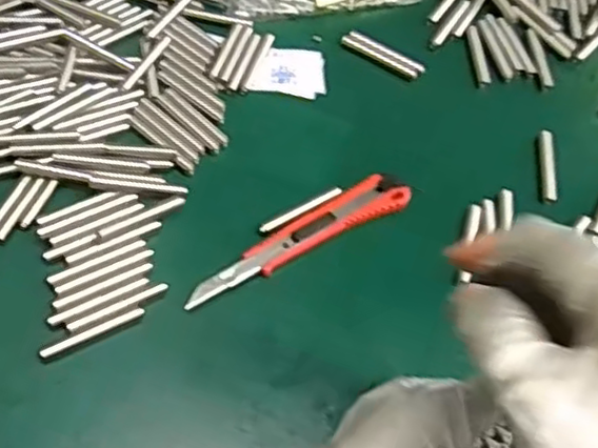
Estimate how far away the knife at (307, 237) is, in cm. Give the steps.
Edge pixels: (189, 296), (411, 188)
Real span across the view ≈ 14.4 cm
Span in pixels = √((411 − 189)² + (296 − 188)²) = 247 px
Focal length ≈ 710 px
Distance from the camera = focal length × real span ÷ span in pixels = 710 × 14.4 ÷ 247 = 41.4 cm
